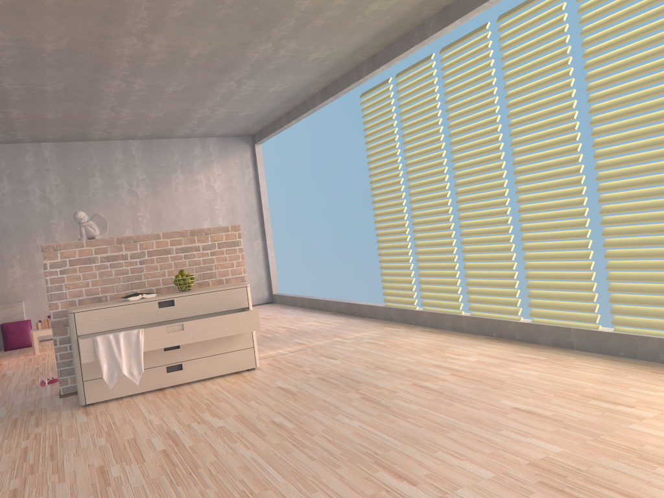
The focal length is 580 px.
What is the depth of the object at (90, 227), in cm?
414.1
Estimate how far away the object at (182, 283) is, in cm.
411.0
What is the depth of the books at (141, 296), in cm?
391.3
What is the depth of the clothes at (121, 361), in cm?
350.4
